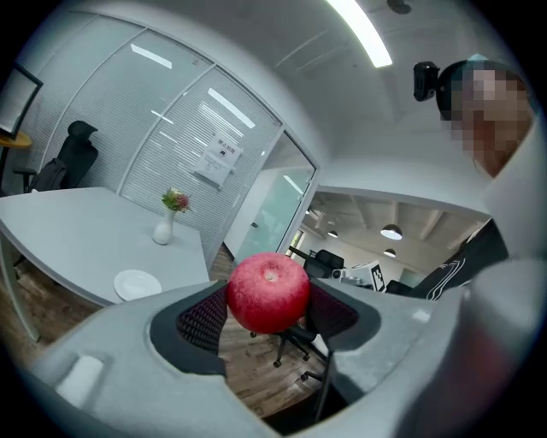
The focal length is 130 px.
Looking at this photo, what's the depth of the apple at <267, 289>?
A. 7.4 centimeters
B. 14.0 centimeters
A
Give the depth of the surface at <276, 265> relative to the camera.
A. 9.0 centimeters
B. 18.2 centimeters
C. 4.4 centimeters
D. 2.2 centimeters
A
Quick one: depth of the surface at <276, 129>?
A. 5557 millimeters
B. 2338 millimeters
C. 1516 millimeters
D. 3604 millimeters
C
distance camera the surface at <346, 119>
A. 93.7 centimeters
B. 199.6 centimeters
B
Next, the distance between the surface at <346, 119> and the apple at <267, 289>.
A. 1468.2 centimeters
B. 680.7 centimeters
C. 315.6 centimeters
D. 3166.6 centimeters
C
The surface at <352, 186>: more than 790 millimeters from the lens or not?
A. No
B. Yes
B
